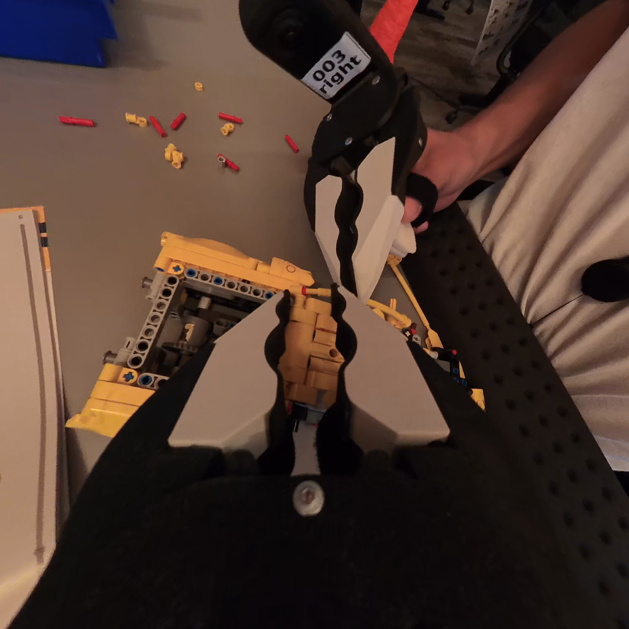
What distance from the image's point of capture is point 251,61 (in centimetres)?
33.3

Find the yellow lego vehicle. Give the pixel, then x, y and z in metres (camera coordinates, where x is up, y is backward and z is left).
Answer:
[211, 306], at (0.005, -0.167, 0.065)

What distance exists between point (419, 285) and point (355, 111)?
15.5 cm

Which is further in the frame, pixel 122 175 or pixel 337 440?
pixel 122 175

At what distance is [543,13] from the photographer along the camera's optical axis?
1.309m

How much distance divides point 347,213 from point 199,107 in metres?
0.228

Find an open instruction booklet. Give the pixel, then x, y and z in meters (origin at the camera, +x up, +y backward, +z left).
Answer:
(24,340), at (-0.016, -0.164, 0.180)

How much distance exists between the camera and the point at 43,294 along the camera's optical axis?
6.94 inches

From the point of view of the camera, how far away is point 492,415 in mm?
214

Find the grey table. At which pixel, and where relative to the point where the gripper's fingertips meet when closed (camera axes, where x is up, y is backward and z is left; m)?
[102,177], offset (0.100, -0.068, 0.177)

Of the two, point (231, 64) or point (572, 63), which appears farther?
point (231, 64)

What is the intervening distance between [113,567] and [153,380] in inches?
4.04

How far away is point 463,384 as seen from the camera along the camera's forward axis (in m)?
0.229

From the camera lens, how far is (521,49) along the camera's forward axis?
1427mm

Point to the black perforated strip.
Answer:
(510, 340)

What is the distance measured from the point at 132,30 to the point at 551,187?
467 mm

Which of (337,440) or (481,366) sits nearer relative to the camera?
(337,440)

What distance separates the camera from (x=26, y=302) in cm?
17.2

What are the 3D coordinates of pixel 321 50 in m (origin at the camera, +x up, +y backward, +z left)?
(0.159, -0.159, -0.004)

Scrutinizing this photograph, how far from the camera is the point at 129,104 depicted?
0.255m

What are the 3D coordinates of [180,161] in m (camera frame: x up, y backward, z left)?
(0.140, -0.241, 0.123)
